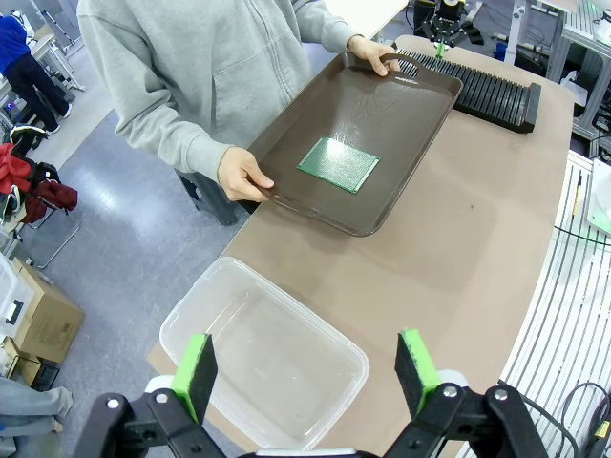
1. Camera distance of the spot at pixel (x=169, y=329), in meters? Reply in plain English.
In camera coordinates, the spot at pixel (x=169, y=329) has a depth of 0.558 m.
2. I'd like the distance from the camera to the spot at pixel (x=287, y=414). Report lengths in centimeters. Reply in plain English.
From the viewpoint of this photo, the spot at pixel (x=287, y=414) is 53.9 cm away.
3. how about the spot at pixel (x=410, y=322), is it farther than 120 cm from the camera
no
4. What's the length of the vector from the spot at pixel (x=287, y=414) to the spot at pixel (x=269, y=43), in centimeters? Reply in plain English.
The distance separating the spot at pixel (x=287, y=414) and the spot at pixel (x=269, y=43) is roughly 69.8 cm.
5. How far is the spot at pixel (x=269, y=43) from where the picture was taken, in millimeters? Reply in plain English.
From where the picture was taken, the spot at pixel (x=269, y=43) is about 615 mm away.
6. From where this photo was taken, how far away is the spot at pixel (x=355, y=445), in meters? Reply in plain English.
Measured from the camera, the spot at pixel (x=355, y=445) is 0.492 m away.
